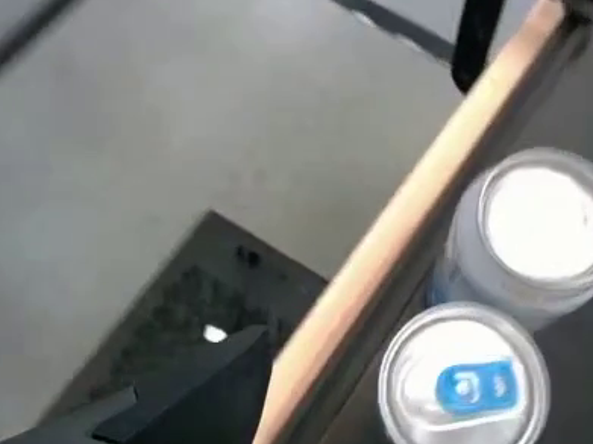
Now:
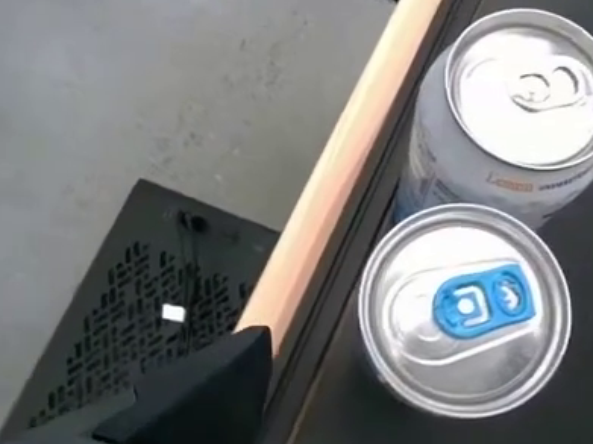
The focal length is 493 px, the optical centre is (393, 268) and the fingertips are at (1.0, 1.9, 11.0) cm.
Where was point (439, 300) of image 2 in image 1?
[442, 380]
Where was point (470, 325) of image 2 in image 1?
[464, 403]
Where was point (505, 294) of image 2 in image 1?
[496, 384]
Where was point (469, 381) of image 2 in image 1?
out of view
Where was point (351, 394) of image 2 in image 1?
out of view
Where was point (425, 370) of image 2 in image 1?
[424, 433]
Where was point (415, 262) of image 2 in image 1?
[430, 346]
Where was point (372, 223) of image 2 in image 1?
[403, 294]
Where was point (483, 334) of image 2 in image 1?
[473, 412]
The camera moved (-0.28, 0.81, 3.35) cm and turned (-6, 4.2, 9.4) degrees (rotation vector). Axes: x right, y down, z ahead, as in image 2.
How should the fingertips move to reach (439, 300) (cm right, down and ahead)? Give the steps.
Match in image 1: (442, 380)
Lens distortion: small
Without the rotation = (442, 380) rotated by (6, -4.2, -9.4) degrees = (418, 320)
Shift in x = 418 - 439 = -21 px
Pixels from centre = 418 - 393 = 25 px
Depth = (focal length * move right - pixels from centre * move ahead) / shift = (493 * (-0.28) - 25 * 3.35) / (-21) = (-138.04 - 83.75) / (-21) = -221.79 / (-21) = 10.6 cm
Right of the camera = (x - centre x) * depth / focal length = (439 - 393) * 10.6 / 493 = 1.0 cm
Down from the camera = (y - centre y) * depth / focal length = (300 - 268) * 10.6 / 493 = 0.7 cm
Offset = (right, down, depth) - fingertips = (1.0, 0.7, 10.6) - (1.0, 1.9, 11.0) = (0.0, -1.2, -0.4) cm
Between the fingers? maybe
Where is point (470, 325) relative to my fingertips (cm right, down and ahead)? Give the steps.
Match in image 1: (464, 403)
Lens distortion: small
Without the rotation = (464, 403) rotated by (6, -4.2, -9.4) degrees = (443, 338)
Shift in x = 443 - 470 = -27 px
Pixels from centre = 443 - 393 = 50 px
Depth = (focal length * move right - pixels from centre * move ahead) / shift = (493 * (-0.28) - 50 * 3.35) / (-27) = (-138.04 - 167.5) / (-27) = -305.54 / (-27) = 11.3 cm
Right of the camera = (x - centre x) * depth / focal length = (470 - 393) * 11.3 / 493 = 1.8 cm
Down from the camera = (y - centre y) * depth / focal length = (325 - 268) * 11.3 / 493 = 1.3 cm
Offset = (right, down, depth) - fingertips = (1.8, 1.3, 11.3) - (1.0, 1.9, 11.0) = (0.8, -0.6, 0.3) cm
Between the fingers? maybe
